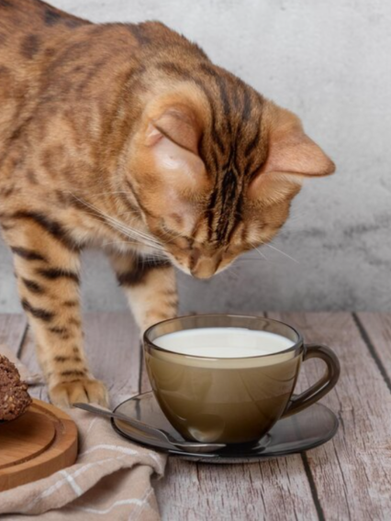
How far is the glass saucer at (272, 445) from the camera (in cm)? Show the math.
Opposite edges: (110, 422), (334, 435)
Real span ~ 13.6 cm
Span in the image = sqrt((334 - 110)**2 + (435 - 422)**2) = 224 px
Focal length ~ 1130 px
Depth = focal length * real span / span in the image = 1130 * 13.6 / 224 = 68.6 cm
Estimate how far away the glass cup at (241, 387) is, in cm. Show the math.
Opposite edges: (146, 371), (340, 371)
Real span ~ 11.2 cm
Span in the image = 340 - 146 = 194 px
Depth = focal length * real span / span in the image = 1130 * 11.2 / 194 = 65.2 cm
